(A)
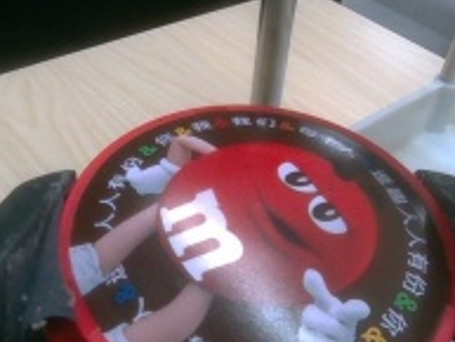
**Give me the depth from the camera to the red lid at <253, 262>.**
roughly 7.8 centimetres

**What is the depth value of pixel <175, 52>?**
roughly 46.9 centimetres

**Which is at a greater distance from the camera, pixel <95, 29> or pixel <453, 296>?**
pixel <95, 29>

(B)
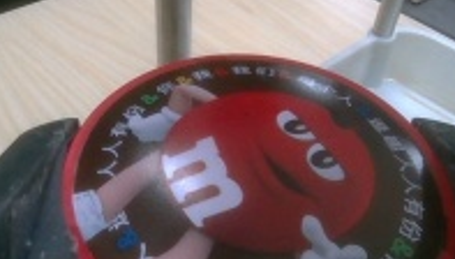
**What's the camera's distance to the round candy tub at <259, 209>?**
roughly 7.8 centimetres

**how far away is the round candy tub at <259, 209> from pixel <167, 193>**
roughly 1.5 centimetres

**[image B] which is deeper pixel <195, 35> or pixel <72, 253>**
pixel <195, 35>

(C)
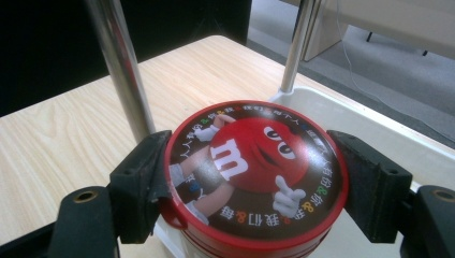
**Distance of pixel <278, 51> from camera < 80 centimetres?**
no

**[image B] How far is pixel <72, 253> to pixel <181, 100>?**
roughly 3.4 centimetres

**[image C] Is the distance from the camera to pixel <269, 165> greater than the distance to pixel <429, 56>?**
no

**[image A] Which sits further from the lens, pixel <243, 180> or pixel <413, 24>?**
pixel <413, 24>

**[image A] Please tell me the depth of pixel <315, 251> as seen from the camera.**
roughly 8.1 centimetres

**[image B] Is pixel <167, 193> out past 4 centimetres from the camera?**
yes

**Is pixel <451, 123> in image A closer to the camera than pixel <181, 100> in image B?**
no

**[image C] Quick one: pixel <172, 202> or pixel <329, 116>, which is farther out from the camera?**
pixel <329, 116>

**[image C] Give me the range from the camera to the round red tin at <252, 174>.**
roughly 7.7 centimetres

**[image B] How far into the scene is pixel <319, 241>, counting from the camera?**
roughly 7.6 centimetres

